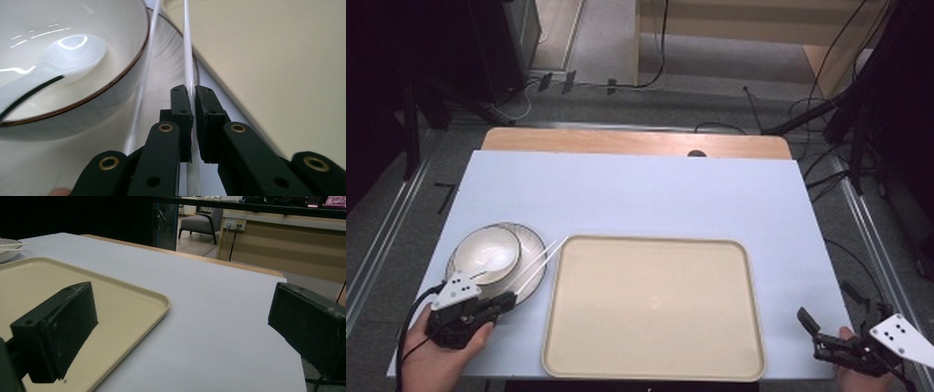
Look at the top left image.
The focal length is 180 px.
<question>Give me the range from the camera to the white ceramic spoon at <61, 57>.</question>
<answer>roughly 15.9 cm</answer>
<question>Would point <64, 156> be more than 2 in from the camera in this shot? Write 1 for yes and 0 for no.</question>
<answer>1</answer>
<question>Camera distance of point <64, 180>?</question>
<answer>roughly 11.9 cm</answer>
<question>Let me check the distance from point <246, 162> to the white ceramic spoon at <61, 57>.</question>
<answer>roughly 17.2 cm</answer>
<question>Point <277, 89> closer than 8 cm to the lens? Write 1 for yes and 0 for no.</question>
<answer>0</answer>
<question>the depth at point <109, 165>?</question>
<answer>roughly 6.0 cm</answer>
